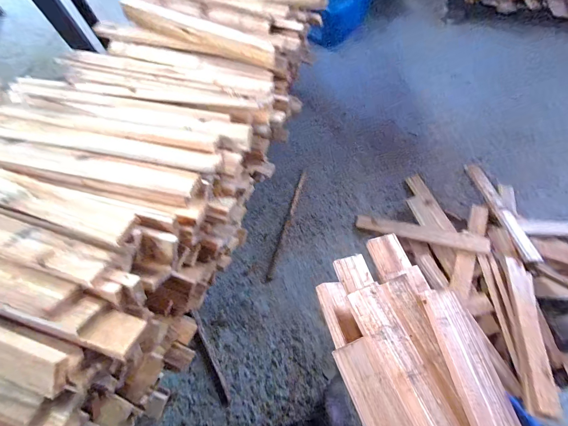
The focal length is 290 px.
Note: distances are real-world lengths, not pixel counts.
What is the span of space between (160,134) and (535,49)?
2.136m

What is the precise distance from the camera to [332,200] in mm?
1294

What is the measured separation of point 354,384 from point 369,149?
4.058 ft

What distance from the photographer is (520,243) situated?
107.7 cm

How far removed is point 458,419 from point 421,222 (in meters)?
0.944

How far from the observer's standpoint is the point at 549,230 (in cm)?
124.4

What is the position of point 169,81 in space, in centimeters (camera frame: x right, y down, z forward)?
(-28.3, -32.6, 70.7)

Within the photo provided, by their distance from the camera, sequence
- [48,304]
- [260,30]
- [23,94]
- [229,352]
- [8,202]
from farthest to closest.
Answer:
[229,352] > [260,30] > [23,94] > [8,202] > [48,304]

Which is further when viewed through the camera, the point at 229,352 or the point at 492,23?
the point at 492,23

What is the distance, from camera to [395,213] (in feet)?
4.089

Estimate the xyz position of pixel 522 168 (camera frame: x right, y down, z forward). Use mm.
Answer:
(1147, -212, 1370)

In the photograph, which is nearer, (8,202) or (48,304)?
(48,304)

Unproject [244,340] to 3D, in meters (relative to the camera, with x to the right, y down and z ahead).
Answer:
(-0.147, 0.470, 1.054)

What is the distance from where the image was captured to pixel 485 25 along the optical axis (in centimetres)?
162.3

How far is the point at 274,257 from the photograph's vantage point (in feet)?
3.863

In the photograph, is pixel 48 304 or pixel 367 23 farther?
pixel 367 23

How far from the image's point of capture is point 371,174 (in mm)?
1365

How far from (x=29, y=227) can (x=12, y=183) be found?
109 mm

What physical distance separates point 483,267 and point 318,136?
887mm

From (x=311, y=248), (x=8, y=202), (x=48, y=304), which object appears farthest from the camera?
(x=311, y=248)

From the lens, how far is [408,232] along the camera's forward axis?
1.171m

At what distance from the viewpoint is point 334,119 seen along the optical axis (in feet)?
4.679

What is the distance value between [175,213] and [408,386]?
0.416m
